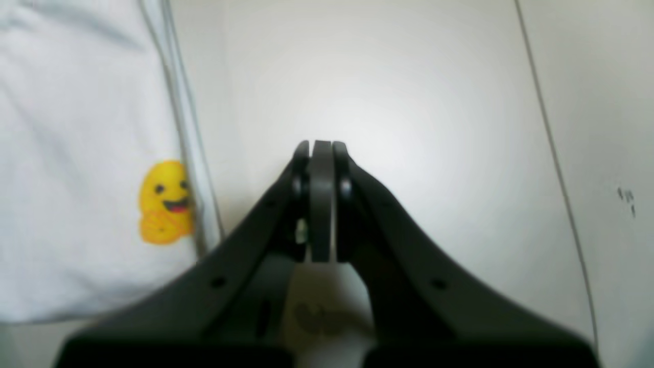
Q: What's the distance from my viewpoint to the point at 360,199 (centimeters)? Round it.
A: It's 9 centimeters away.
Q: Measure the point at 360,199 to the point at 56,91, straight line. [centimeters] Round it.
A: They're about 18 centimeters apart.
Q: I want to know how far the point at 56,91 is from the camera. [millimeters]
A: Somewhere near 148 millimeters.
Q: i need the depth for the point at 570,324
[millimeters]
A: Its depth is about 149 millimeters.
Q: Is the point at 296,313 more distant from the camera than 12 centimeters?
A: Yes.
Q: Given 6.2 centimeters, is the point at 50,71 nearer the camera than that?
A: No.
